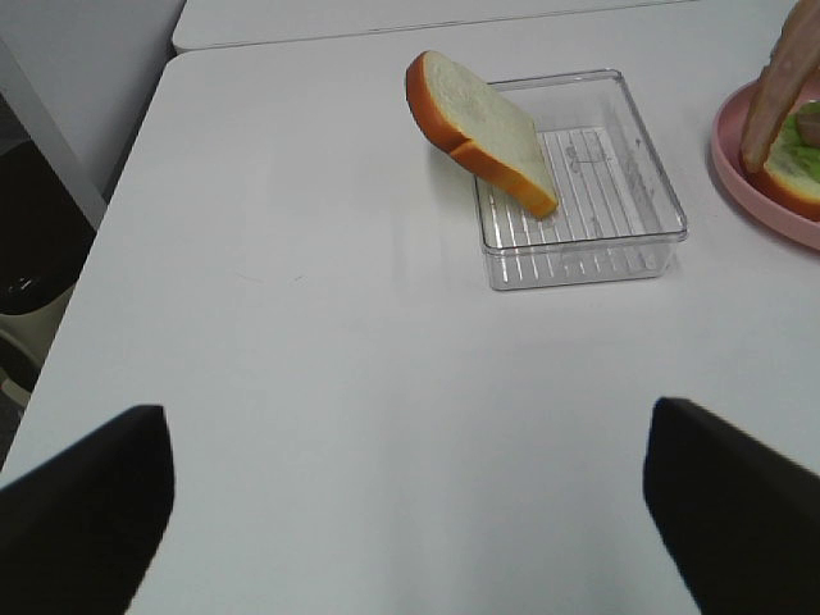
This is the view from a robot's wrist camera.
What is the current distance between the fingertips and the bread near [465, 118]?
353 mm.
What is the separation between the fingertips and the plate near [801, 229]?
410 mm.
